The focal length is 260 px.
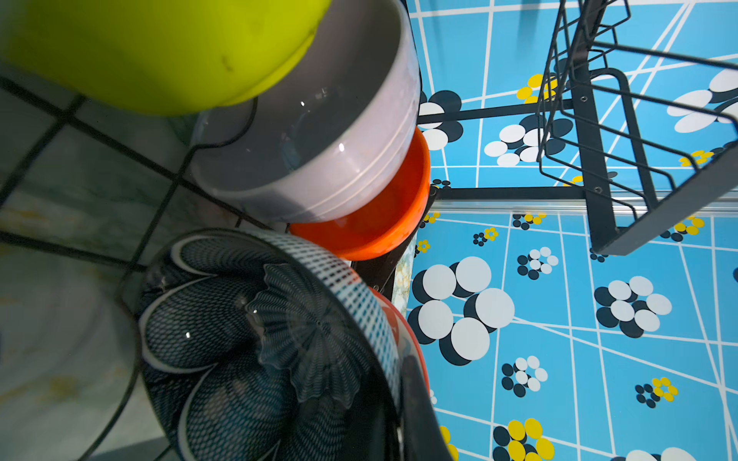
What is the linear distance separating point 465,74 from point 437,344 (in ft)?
1.538

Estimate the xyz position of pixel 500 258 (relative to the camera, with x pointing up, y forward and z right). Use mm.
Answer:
(-68, 568, 258)

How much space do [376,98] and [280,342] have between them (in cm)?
11.9

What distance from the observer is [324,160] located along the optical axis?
0.091m

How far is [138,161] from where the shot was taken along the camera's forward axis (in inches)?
4.60

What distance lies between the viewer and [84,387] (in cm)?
10.8

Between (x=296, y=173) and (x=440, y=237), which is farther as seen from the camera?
(x=440, y=237)

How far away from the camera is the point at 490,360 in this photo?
498 mm

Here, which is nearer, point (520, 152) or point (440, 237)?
point (520, 152)

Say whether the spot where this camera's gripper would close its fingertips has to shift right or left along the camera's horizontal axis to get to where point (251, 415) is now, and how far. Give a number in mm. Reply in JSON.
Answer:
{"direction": "left", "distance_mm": 63}

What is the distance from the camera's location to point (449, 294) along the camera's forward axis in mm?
576

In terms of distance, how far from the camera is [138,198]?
0.122 meters

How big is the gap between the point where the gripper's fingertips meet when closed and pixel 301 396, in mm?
63

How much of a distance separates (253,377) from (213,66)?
0.416 ft

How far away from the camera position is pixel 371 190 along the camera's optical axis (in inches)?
4.67

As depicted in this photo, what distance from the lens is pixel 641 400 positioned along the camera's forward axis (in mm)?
412

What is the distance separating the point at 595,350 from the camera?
454mm

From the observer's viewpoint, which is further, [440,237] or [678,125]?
[440,237]

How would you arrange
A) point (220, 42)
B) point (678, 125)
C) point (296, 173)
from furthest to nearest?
1. point (678, 125)
2. point (296, 173)
3. point (220, 42)

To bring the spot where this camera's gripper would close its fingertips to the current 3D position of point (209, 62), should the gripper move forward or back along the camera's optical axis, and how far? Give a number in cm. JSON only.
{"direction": "back", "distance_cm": 3.1}

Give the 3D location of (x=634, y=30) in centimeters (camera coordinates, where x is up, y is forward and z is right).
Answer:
(20.8, 29.2, 28.4)

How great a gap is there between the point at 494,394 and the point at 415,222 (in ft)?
1.505

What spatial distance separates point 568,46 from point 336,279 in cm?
34.3

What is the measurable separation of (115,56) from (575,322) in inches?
24.62

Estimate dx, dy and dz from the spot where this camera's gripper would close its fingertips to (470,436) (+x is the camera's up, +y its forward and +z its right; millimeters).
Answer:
(-303, 368, 155)

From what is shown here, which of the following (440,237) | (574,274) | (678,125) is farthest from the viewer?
(440,237)

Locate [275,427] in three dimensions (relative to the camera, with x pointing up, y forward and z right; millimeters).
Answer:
(-90, 123, -52)
